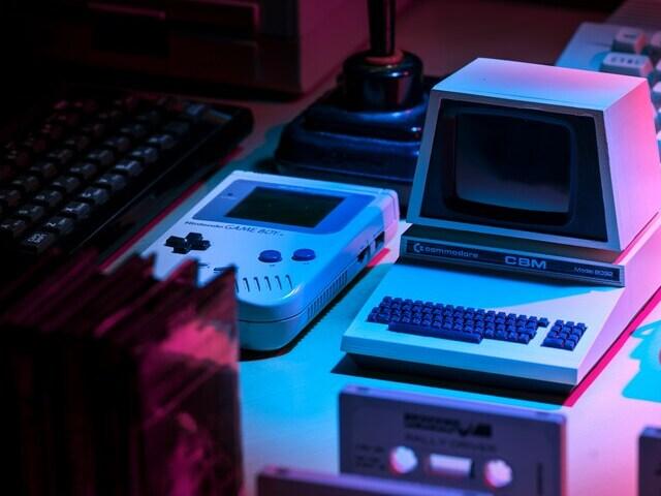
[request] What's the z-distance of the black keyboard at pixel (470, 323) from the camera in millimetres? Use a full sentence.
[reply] The z-distance from the camera to the black keyboard at pixel (470, 323) is 1143 millimetres.
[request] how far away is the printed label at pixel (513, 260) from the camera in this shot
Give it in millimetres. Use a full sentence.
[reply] The camera sees the printed label at pixel (513, 260) at a depth of 1182 millimetres.
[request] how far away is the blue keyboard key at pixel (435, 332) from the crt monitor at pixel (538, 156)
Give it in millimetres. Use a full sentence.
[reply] The distance from the crt monitor at pixel (538, 156) to the blue keyboard key at pixel (435, 332) is 102 millimetres.
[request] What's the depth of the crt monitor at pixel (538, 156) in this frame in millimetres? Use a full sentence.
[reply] In camera coordinates, the crt monitor at pixel (538, 156) has a depth of 1175 millimetres.
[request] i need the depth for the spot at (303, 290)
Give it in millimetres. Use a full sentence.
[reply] Measured from the camera, the spot at (303, 290) is 1172 millimetres away.
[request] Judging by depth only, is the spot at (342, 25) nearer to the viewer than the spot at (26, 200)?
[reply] No.
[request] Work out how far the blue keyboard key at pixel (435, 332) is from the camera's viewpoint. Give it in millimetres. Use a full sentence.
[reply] The blue keyboard key at pixel (435, 332) lies at roughly 1139 millimetres from the camera.
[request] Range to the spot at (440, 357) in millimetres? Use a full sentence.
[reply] The photo places the spot at (440, 357) at a depth of 1130 millimetres.
